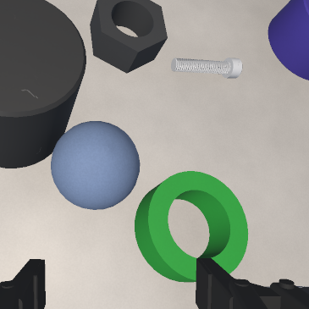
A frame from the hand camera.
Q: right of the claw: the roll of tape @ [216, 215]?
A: Yep.
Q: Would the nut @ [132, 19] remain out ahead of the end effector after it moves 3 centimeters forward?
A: Yep.
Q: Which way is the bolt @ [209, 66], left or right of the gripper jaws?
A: Right.
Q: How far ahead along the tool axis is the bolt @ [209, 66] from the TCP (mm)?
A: 70 millimeters.
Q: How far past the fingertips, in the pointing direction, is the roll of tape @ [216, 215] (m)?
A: 0.029 meters.
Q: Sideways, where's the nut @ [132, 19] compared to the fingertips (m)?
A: Right 0.010 meters.
